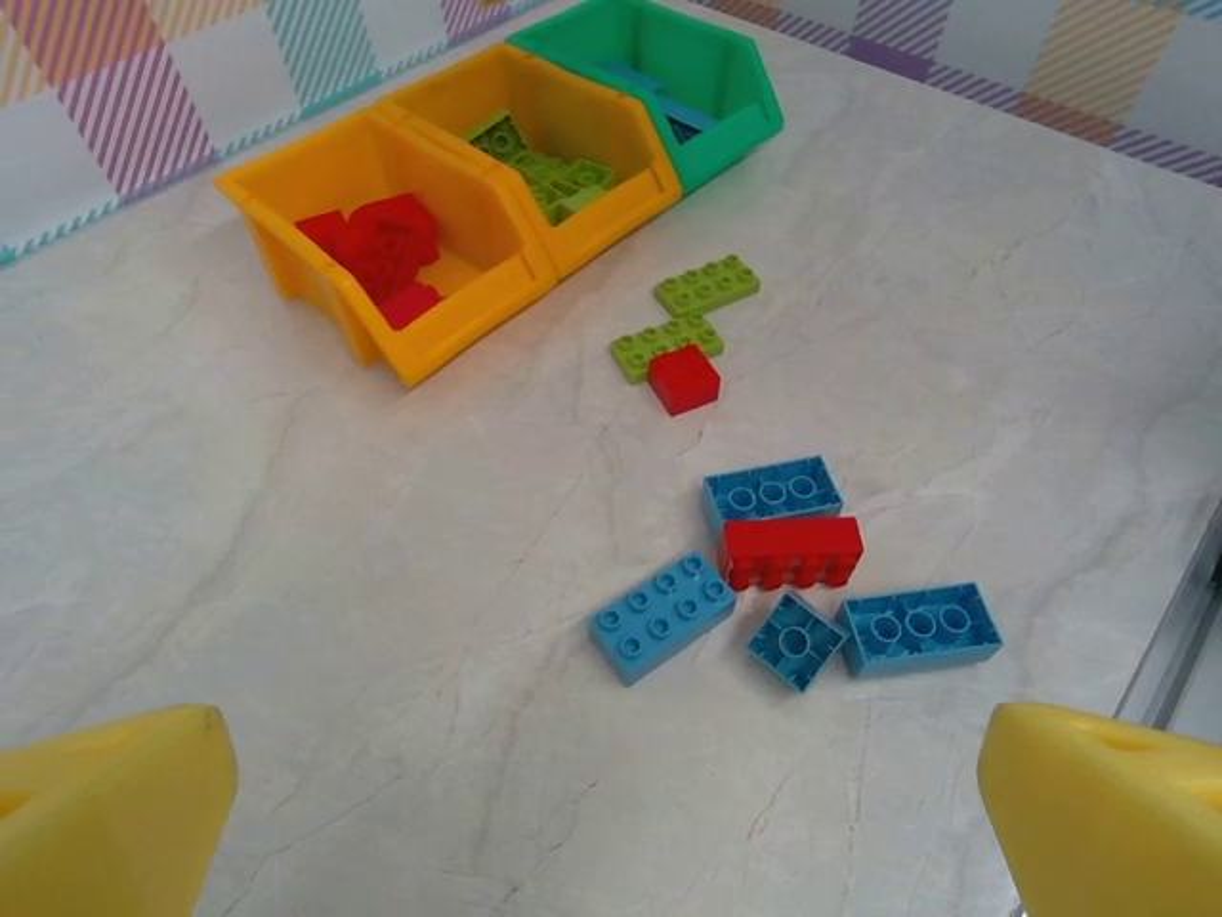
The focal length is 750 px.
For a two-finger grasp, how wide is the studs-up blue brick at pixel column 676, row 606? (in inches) Close to 1.3 in.
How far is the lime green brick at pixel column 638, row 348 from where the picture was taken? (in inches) Roughly 18.0 in from the viewpoint.
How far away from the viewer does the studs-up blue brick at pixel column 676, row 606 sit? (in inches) Looks like 13.4 in.
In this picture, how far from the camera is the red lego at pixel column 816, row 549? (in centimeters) It's roughly 34.6 cm from the lens.
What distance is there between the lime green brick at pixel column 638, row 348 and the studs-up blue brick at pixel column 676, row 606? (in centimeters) Just about 17.8 cm.
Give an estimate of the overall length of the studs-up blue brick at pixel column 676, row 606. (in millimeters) close to 63 mm
